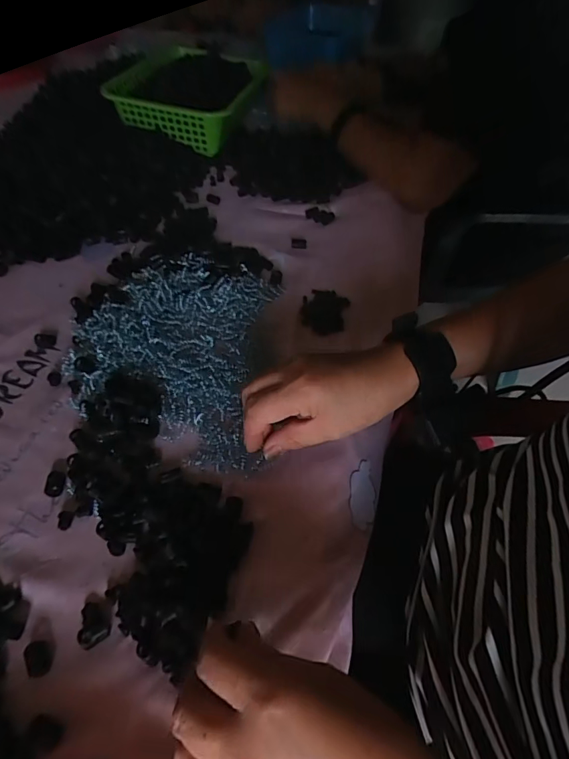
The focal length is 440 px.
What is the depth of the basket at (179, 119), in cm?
79.3
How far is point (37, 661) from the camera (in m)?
0.291
